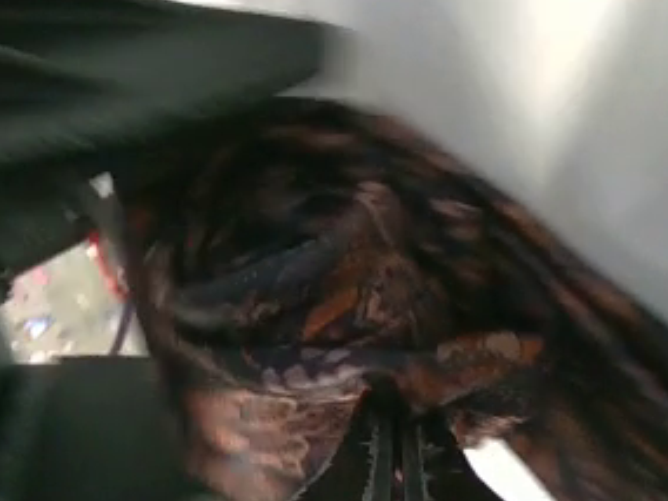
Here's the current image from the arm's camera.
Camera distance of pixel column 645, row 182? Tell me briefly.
0.117 m.
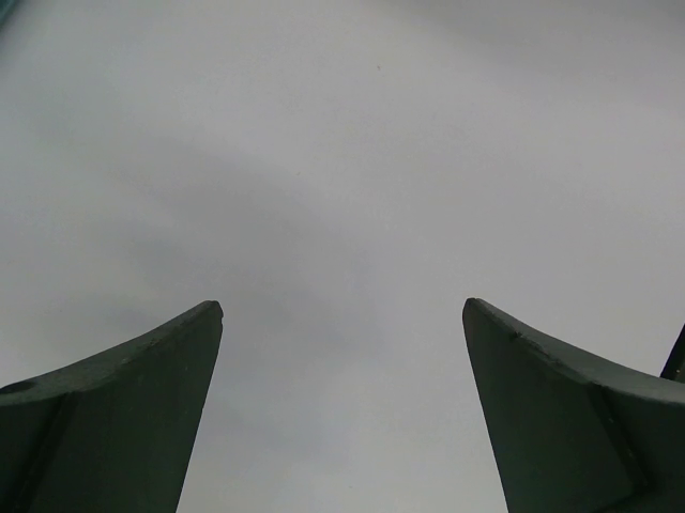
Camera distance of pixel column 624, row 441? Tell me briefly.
0.064 m.
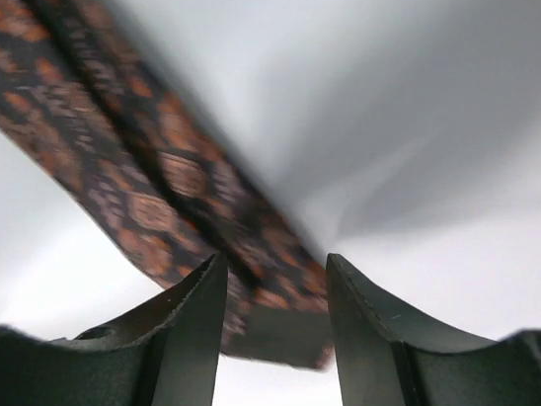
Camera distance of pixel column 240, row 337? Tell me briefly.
0.194 m.
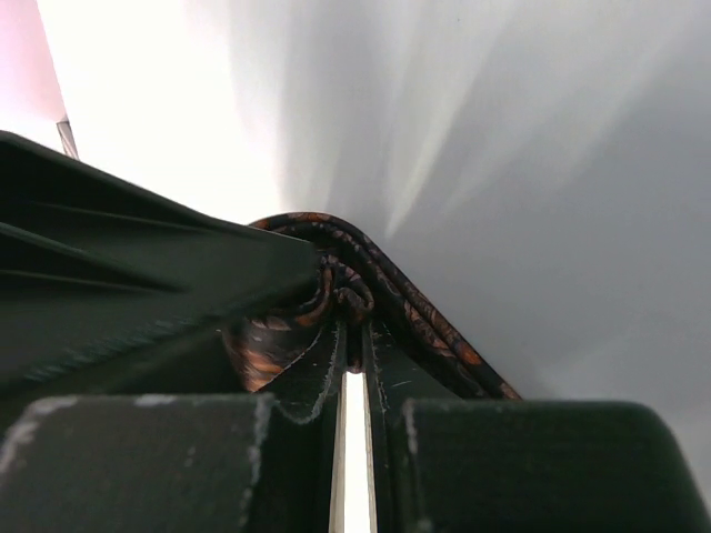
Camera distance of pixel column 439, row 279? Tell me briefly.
0.123 m.
